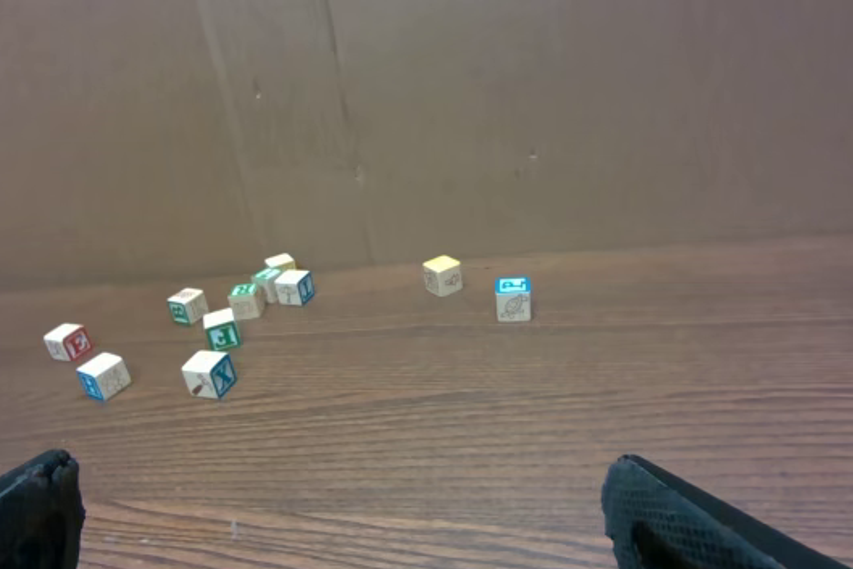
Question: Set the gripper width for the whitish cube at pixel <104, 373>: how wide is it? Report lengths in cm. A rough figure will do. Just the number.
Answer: 4

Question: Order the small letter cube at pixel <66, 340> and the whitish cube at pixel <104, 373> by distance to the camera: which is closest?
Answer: whitish cube

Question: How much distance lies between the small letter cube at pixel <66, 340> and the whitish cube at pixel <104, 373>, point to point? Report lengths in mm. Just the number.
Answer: 115

